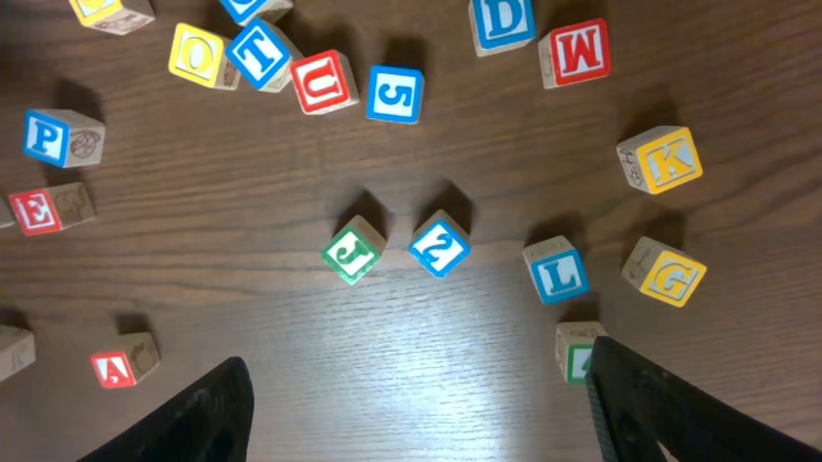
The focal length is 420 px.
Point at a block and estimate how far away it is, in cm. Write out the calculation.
Pixel: (663, 271)
Edges: (649, 295), (676, 249)
Size in the image = √((676 - 649)² + (295 - 249)²) = 53 px
Actual size ≈ 3.3 cm
Distance = focal length × actual size / size in the image = 420 × 3.3 / 53 = 26.2 cm
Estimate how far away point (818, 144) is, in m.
0.255
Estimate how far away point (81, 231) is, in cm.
31.7
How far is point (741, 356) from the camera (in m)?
0.296
